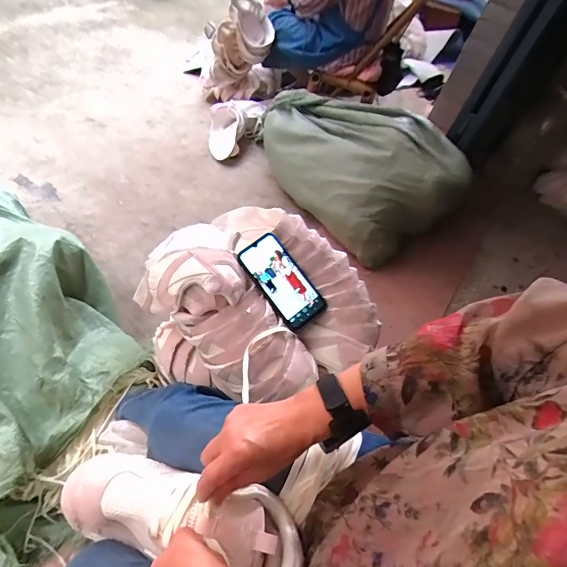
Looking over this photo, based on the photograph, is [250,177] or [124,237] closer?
[124,237]

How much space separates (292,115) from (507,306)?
1.209 metres

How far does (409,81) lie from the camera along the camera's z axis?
2.438m

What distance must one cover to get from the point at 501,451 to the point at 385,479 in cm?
11.6

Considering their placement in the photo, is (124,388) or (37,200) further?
(37,200)

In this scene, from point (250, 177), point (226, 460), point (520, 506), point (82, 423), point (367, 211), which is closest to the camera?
point (520, 506)

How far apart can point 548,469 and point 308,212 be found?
1229 millimetres

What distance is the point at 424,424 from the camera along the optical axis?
1.143ft

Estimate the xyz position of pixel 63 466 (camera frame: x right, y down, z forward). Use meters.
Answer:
(-0.419, 0.349, 0.707)

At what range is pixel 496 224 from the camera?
138.0 cm

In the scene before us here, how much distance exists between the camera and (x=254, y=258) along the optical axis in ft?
2.064

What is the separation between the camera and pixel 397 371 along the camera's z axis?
344mm

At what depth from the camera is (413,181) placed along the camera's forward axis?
1118mm

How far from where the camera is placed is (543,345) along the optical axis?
10.84 inches

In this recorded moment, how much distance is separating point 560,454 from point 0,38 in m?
2.899

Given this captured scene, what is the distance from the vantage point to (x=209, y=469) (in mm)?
342

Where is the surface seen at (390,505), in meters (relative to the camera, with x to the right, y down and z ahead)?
(0.089, 0.184, 0.308)

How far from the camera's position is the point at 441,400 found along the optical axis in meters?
0.336

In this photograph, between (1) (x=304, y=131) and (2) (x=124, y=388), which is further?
(1) (x=304, y=131)

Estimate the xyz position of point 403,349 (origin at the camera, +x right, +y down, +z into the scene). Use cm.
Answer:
(11.3, 6.3, 35.1)

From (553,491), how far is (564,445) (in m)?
0.028

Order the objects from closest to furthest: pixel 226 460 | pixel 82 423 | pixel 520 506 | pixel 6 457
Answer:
1. pixel 520 506
2. pixel 226 460
3. pixel 6 457
4. pixel 82 423

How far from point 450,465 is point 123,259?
1.118 meters
